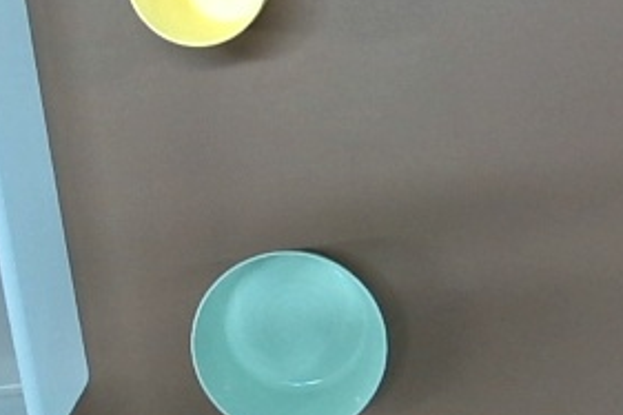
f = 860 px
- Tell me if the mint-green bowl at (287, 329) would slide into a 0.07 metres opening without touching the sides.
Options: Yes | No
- No
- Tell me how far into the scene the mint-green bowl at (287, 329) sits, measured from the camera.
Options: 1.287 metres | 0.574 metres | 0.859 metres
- 0.574 metres
